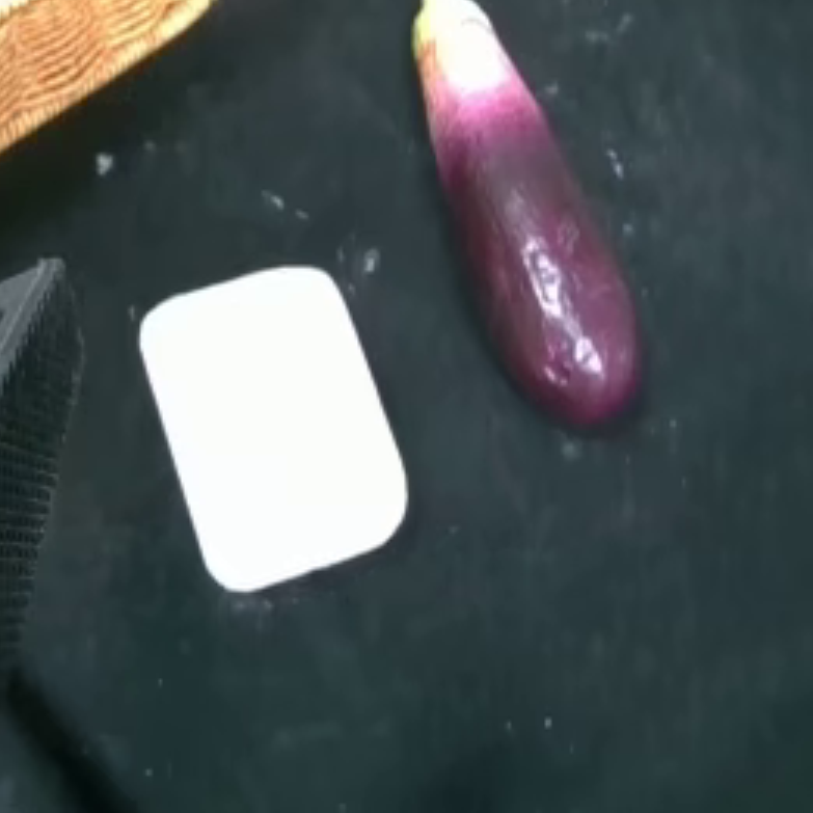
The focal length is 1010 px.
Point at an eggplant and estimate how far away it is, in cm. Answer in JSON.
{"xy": [549, 285], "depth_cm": 29.9}
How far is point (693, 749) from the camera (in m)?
0.291
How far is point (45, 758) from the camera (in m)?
0.248
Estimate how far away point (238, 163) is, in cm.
33.1
